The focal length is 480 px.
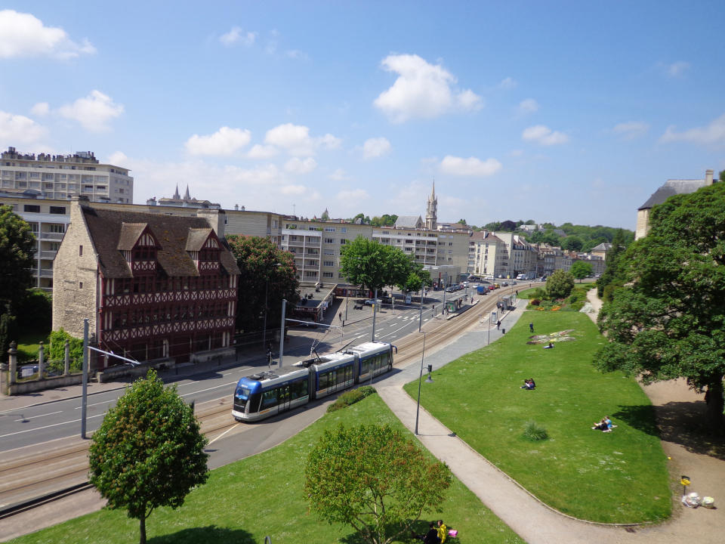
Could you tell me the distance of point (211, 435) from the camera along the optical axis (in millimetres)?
34781

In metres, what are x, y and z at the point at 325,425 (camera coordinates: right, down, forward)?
(-2.78, 11.67, 36.12)

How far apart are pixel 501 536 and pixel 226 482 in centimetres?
1544

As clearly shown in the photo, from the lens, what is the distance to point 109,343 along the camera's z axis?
45.6 meters

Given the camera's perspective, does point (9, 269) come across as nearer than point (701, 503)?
No

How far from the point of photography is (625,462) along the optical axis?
1063 inches

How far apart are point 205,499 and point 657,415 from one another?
30239mm

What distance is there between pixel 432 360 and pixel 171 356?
98.8ft

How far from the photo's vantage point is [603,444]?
96.2 feet

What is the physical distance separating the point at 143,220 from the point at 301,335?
29.3 metres

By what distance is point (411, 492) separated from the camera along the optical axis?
1675 cm

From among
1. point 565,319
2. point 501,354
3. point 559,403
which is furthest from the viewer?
point 565,319

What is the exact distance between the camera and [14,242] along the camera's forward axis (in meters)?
53.1

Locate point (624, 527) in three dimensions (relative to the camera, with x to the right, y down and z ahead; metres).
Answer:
(11.96, 11.62, 21.69)

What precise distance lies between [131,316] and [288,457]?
26028 mm

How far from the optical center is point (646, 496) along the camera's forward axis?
77.5ft

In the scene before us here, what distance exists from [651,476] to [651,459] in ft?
6.40

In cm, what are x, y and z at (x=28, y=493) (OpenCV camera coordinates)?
(-1806, 1194, 2570)

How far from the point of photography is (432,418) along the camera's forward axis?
37125 mm

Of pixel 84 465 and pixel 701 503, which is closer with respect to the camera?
pixel 701 503

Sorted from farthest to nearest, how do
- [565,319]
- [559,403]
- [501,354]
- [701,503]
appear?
1. [565,319]
2. [501,354]
3. [559,403]
4. [701,503]

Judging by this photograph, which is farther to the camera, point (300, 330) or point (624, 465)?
point (300, 330)

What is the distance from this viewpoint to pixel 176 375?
1903 inches
